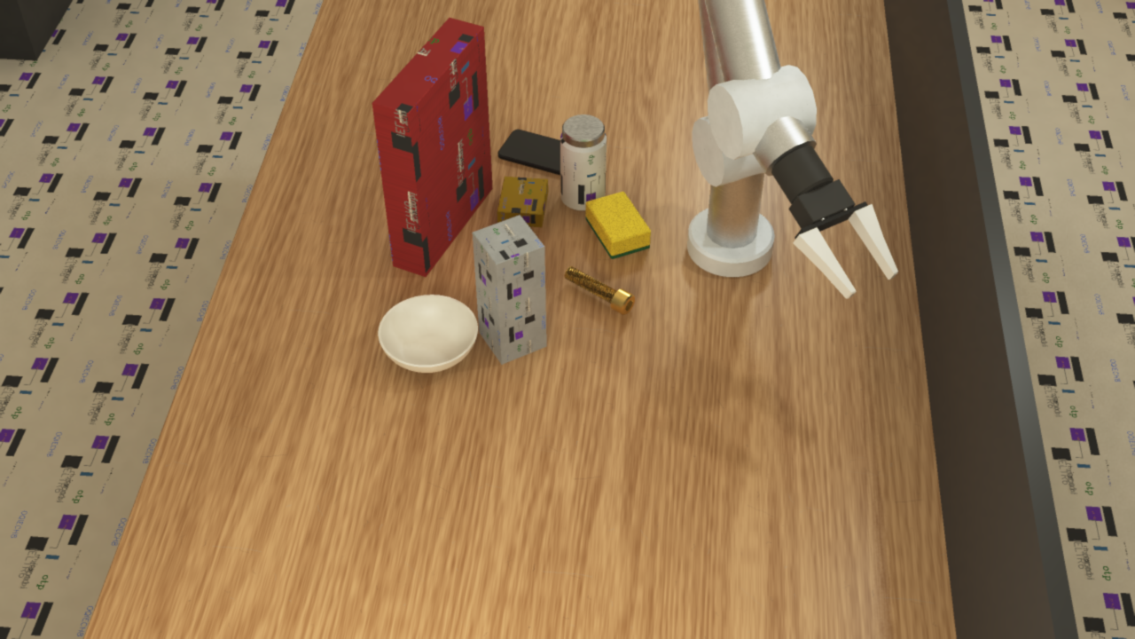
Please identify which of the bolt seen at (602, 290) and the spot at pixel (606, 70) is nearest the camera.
bolt seen at (602, 290)
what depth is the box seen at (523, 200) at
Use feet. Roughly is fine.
7
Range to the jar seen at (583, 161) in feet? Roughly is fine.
6
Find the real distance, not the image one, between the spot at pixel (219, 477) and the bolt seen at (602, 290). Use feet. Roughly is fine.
2
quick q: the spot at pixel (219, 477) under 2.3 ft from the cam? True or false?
false
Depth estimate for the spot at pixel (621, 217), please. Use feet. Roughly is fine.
7
